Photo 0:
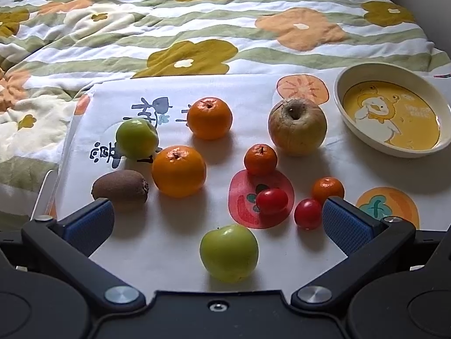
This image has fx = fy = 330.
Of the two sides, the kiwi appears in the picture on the left.
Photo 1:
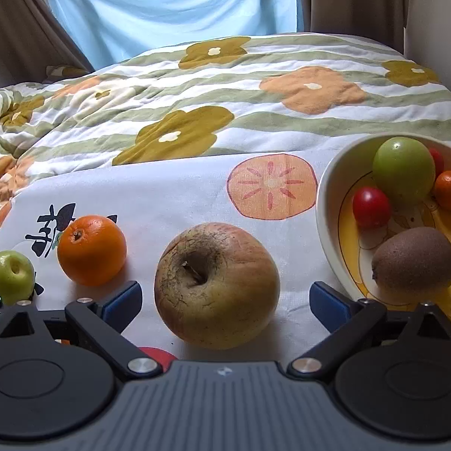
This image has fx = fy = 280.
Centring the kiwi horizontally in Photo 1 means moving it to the left.
